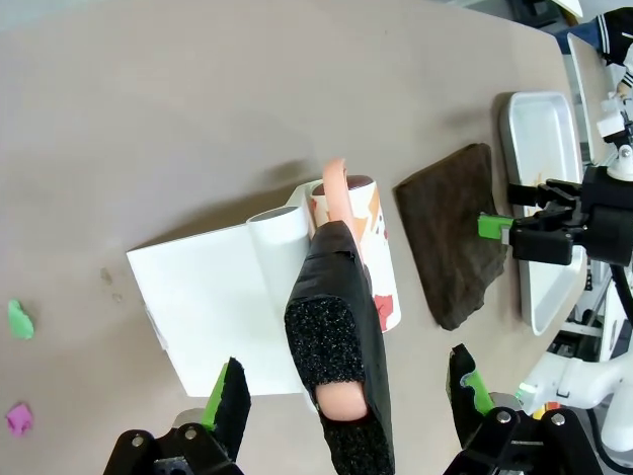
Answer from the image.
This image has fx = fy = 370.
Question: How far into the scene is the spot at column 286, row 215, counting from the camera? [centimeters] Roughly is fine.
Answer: 16 cm

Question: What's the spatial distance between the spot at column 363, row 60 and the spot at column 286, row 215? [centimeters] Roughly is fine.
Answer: 20 cm

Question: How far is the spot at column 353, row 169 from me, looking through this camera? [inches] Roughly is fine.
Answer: 11 in

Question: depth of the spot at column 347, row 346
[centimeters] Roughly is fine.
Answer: 10 cm

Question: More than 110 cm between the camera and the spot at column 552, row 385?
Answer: no

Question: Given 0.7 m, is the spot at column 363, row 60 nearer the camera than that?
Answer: yes

